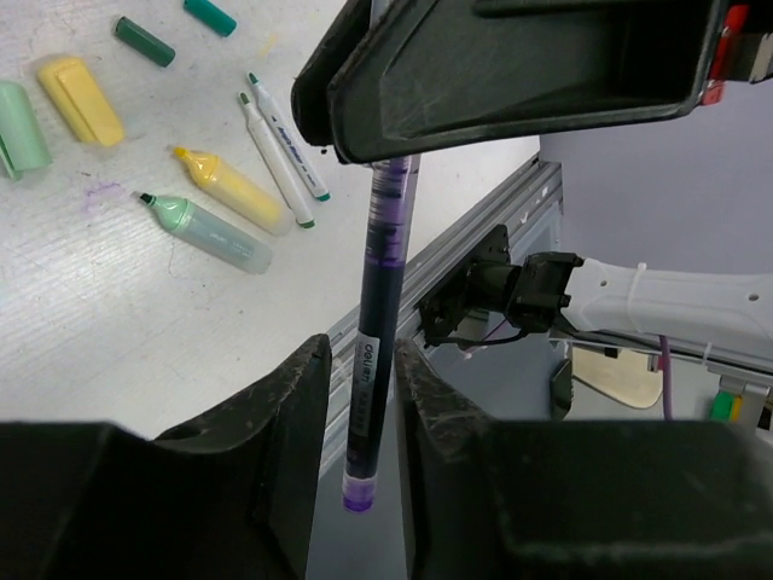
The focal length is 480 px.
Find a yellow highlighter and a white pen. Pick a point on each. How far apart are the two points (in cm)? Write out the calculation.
Yellow highlighter: pixel (213, 174), depth: about 31.1 cm
White pen: pixel (283, 129), depth: about 35.0 cm
Difference in the image plane: about 5.8 cm
Depth difference = 35.0 - 31.1 = 3.9 cm
Straight-line distance = sqrt(difference in the image plane^2 + depth difference^2) = sqrt(5.8^2 + 3.9^2) = 7.0 cm
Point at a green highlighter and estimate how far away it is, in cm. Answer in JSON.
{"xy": [22, 144], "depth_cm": 23.9}
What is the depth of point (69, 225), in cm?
26.5
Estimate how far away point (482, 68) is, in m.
0.091
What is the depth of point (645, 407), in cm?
179.3
